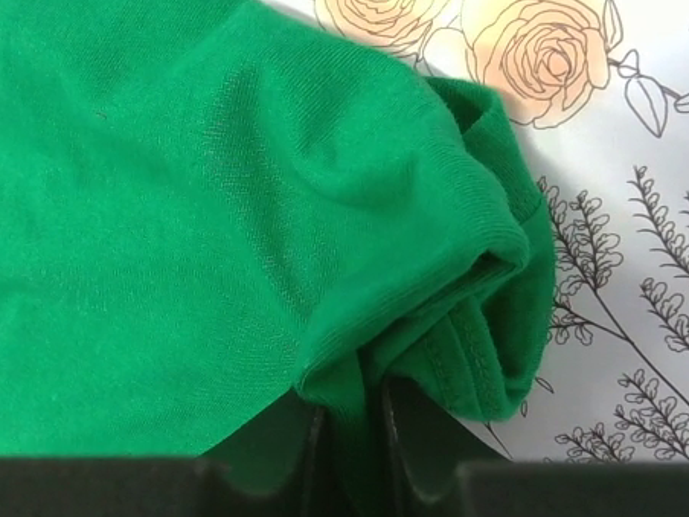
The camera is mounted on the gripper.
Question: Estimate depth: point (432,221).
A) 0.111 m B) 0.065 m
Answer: A

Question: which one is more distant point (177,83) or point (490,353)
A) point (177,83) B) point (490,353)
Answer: A

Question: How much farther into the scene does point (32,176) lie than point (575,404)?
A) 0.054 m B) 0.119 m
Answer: A

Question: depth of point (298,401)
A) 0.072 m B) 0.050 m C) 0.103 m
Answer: C

